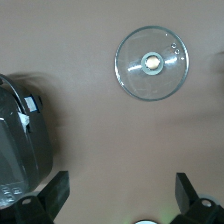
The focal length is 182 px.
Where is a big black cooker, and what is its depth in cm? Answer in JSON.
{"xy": [6, 135], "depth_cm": 46.5}
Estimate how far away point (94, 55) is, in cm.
59.8
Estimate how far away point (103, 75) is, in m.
0.610
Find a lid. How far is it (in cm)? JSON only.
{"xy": [152, 62], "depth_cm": 55.0}
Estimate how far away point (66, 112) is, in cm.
63.7
